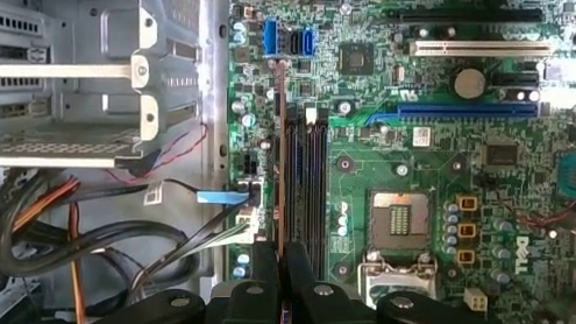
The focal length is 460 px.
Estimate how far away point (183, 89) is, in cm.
26.5
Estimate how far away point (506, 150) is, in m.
0.308
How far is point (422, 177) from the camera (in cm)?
31.6
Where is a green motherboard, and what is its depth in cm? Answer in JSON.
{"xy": [435, 112], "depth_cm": 30.7}
